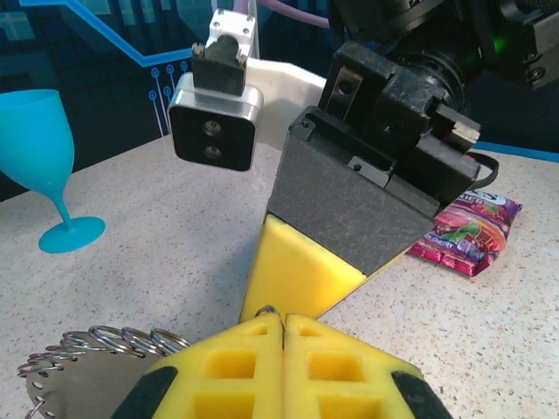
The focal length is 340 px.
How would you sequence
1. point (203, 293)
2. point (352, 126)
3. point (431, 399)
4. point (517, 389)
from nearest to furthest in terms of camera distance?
1. point (431, 399)
2. point (352, 126)
3. point (517, 389)
4. point (203, 293)

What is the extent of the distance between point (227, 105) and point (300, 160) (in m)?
0.059

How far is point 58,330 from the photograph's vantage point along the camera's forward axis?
297 millimetres

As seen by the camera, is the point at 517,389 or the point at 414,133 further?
the point at 517,389

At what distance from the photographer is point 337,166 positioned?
0.116 meters

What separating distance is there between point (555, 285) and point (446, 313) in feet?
0.387

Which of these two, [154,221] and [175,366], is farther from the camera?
[154,221]

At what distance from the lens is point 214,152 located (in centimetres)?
17.5

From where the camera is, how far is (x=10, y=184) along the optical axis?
0.513 metres

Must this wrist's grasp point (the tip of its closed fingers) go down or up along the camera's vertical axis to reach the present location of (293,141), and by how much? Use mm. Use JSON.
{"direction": "up", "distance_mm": 58}

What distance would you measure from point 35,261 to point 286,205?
39.4 centimetres

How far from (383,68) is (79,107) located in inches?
23.02

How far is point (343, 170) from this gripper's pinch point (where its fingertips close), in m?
0.056

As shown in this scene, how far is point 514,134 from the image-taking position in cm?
60.4

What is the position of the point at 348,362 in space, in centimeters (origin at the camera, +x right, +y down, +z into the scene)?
(1.5, 3.2, 7.1)

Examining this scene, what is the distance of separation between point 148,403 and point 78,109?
623 millimetres

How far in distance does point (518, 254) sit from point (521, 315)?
0.296 feet

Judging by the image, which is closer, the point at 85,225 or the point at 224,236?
the point at 224,236

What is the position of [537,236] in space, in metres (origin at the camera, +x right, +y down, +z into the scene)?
(0.290, 0.031, 0.378)

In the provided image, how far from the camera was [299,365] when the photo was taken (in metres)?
0.066

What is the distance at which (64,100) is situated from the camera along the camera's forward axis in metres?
0.537

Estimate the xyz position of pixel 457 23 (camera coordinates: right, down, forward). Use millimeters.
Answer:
(87, -91, 164)

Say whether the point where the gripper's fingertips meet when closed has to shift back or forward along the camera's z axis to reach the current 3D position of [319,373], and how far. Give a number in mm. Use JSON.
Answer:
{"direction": "back", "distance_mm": 20}

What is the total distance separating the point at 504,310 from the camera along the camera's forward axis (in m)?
0.295

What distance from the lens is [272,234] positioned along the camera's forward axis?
0.102 m

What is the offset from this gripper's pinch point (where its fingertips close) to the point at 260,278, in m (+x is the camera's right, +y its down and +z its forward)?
(-0.007, -0.012, 0.013)

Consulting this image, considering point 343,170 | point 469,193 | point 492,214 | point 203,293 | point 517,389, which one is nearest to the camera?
point 343,170
